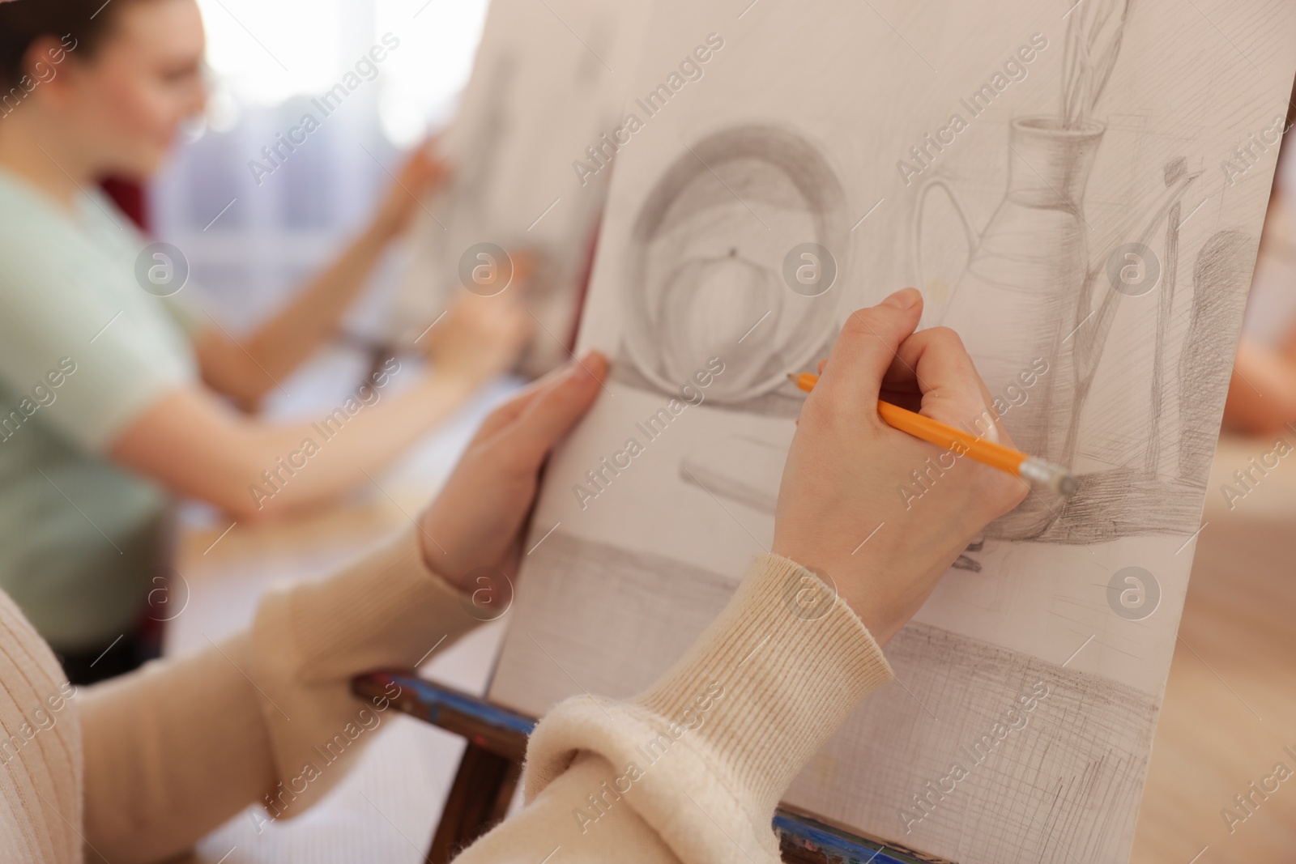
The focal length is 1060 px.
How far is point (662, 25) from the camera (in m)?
0.53
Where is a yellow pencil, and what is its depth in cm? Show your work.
Pixel: (967, 444)
Opposite edges: (790, 375), (1079, 486)
Span in pixels = √((1079 − 790)² + (486 − 375)²) = 310 px
Real span ≈ 11.0 cm
Depth = focal length × real span ÷ span in pixels = 1060 × 11.0 ÷ 310 = 37.6 cm
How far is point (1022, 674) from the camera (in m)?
0.42
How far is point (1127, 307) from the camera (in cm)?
41.7
